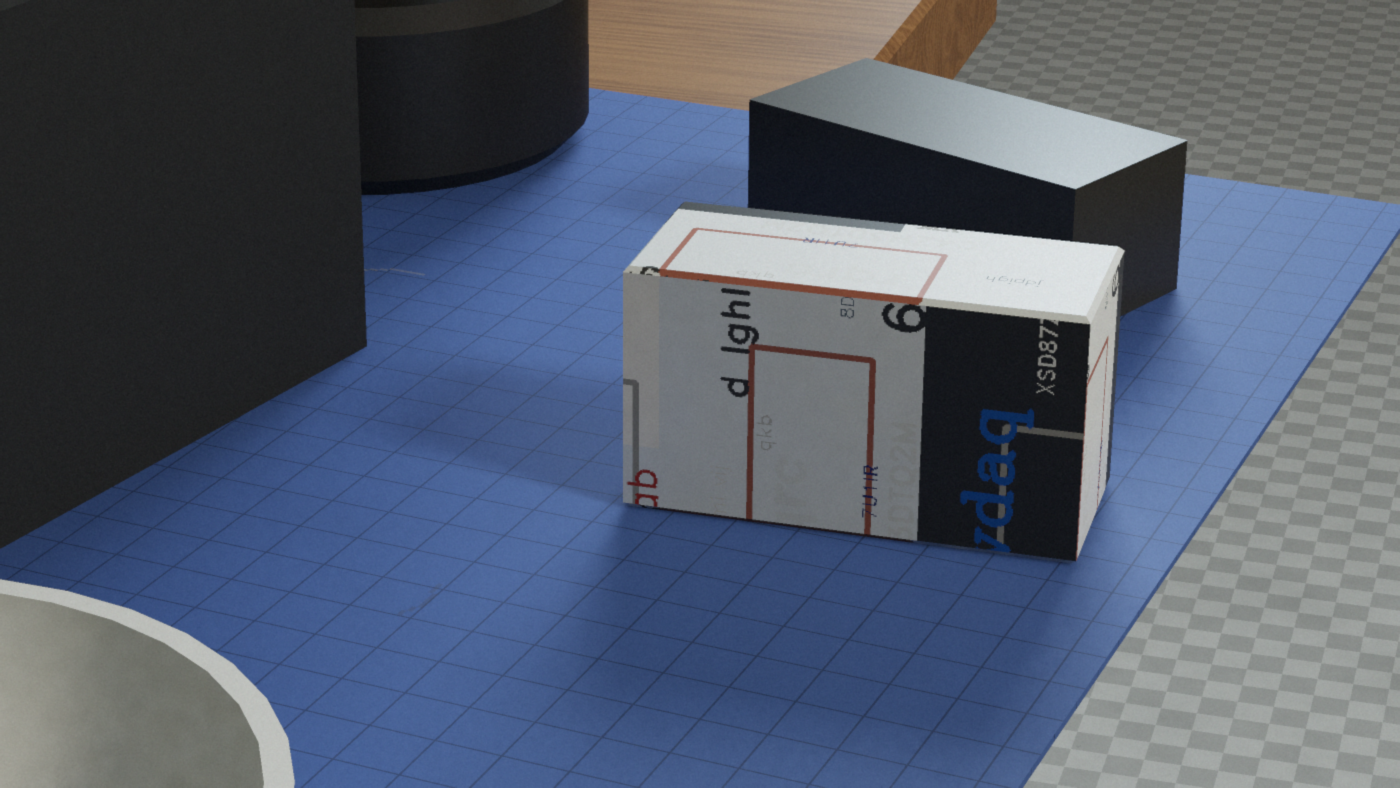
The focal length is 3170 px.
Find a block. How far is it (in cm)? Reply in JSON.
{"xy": [969, 165], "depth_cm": 51.4}
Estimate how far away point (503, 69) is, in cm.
57.1
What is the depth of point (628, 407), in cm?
44.7
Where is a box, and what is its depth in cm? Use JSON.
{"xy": [871, 378], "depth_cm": 43.5}
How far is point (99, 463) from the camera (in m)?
0.455
